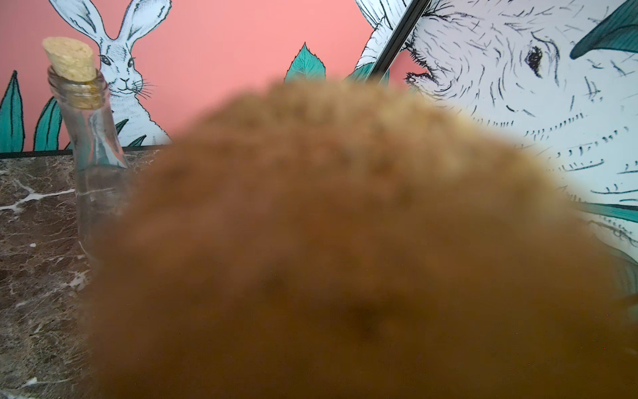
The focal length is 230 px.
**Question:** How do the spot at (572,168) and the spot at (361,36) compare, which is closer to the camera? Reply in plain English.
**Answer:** Of the spot at (572,168) and the spot at (361,36), the lower depth value goes to the spot at (572,168).

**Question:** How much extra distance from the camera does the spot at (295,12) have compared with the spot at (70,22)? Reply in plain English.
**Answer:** The distance from the camera to the spot at (295,12) exceeds that to the spot at (70,22) by 16.6 cm.

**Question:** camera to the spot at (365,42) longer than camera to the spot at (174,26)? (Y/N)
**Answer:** Y

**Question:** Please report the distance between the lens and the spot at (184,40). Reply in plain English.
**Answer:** Along the camera's viewing axis, the spot at (184,40) is 41.3 cm out.

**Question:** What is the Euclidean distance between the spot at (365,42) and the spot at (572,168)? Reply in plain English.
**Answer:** The Euclidean distance from the spot at (365,42) to the spot at (572,168) measures 56.3 cm.

